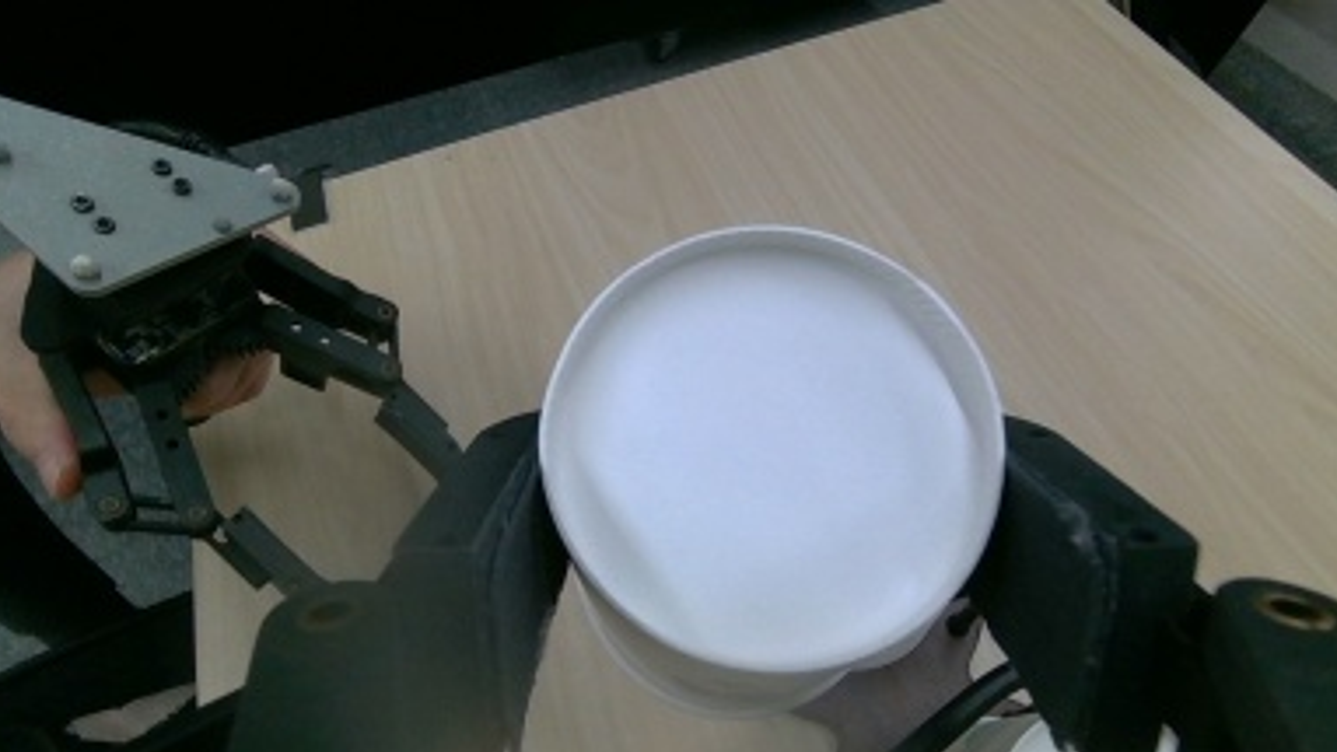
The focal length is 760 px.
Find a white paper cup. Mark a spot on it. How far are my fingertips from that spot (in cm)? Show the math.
Where the fingertips would meet: at (754, 477), depth ≈ 11.2 cm
White paper cup: at (775, 431), depth ≈ 8.7 cm
Ahead = object depth - fingertip depth = 8.7 - 11.2 = -2.5 cm
Right of the fingertips ≈ 0.0 cm
Down from the fingertips ≈ -0.7 cm
Total distance = sqrt(ahead^2 + right^2 + down^2) = sqrt((-2.5)^2 + 0.0^2 + (-0.7)^2) = 2.6 cm
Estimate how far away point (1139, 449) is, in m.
0.332
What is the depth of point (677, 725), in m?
0.285
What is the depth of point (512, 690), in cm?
7.5
